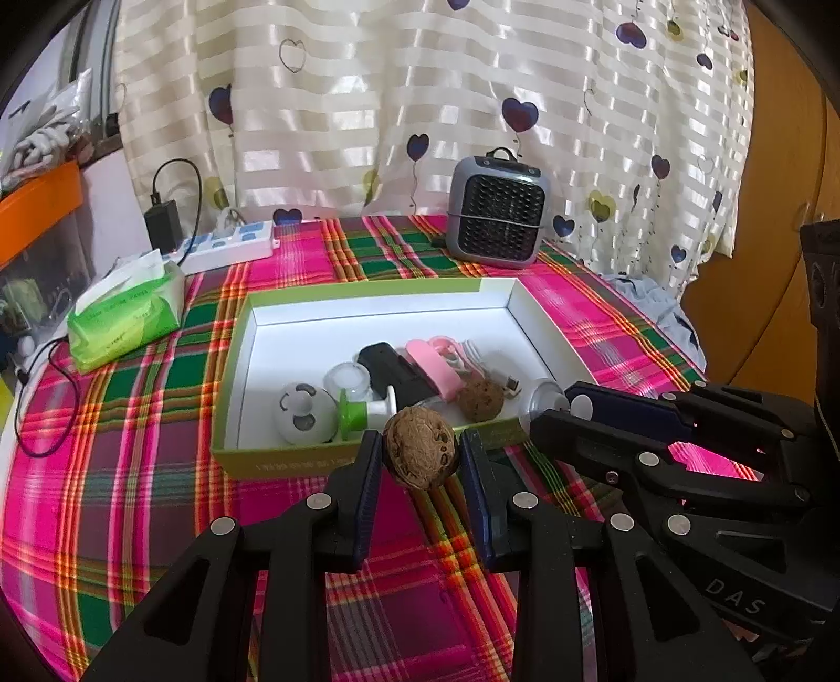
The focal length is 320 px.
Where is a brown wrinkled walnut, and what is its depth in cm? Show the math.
Position in the image: (419, 447)
Endpoints: (395, 415), (444, 481)
Apparent size = √((444 - 395)² + (481 - 415)²) = 82 px
Physical size ≈ 2.9 cm
Depth = focal length × physical size / apparent size = 320 × 2.9 / 82 = 11.3 cm
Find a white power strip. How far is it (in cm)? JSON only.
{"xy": [231, 244], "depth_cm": 33.0}
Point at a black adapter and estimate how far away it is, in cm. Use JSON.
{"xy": [164, 223], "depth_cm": 28.5}
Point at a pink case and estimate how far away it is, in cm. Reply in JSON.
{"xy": [433, 365], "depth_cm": 21.2}
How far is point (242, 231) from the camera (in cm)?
36.1
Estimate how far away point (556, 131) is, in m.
0.42
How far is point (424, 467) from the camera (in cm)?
10.5
